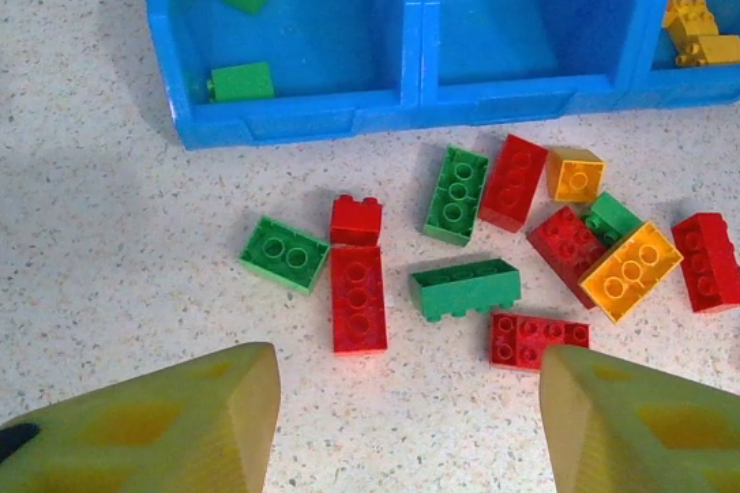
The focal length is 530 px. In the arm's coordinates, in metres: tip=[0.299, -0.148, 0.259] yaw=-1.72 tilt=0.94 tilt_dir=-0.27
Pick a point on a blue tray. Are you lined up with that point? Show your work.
Blue tray: pixel (293, 117)
Where the gripper would land if lowered vertically: (343, 419)
Error right in the picture ≈ -0.043 m
Error up in the picture ≈ 0.171 m
Picture right, in the arm's axes = (cos(yaw), sin(yaw)) = (cos(-1.72), sin(-1.72)) = (-0.149, -0.989)
Picture up, in the arm's axes = (-sin(yaw), cos(yaw)) = (0.989, -0.149)
Move = error right * picture right + error up * picture up = -0.043 * (-0.149, -0.989) + 0.171 * (0.989, -0.149) = (0.176, 0.017) m
New position = tip + move = (0.299, -0.148) + (0.176, 0.017) = (0.475, -0.131) m
Length of the move = sqrt(0.176^2 + 0.017^2) = 0.177 m
Lined up (within 0.02 m)? 0.177 >= 0.02, so no
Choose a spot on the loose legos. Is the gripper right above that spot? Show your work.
Loose legos: pixel (513, 183)
Where the gripper would land if lowered vertically: (343, 419)
Error right in the picture ≈ 0.108 m
Error up in the picture ≈ 0.151 m
Picture right, in the arm's axes = (cos(yaw), sin(yaw)) = (cos(-1.72), sin(-1.72)) = (-0.149, -0.989)
Picture up, in the arm's axes = (-sin(yaw), cos(yaw)) = (0.989, -0.149)
Move = error right * picture right + error up * picture up = 0.108 * (-0.149, -0.989) + 0.151 * (0.989, -0.149) = (0.133, -0.129) m
New position = tip + move = (0.299, -0.148) + (0.133, -0.129) = (0.432, -0.277) m
Length of the move = sqrt(0.133^2 + (-0.129)^2) = 0.185 m
Lined up (within 0.02 m)? 0.185 >= 0.02, so no
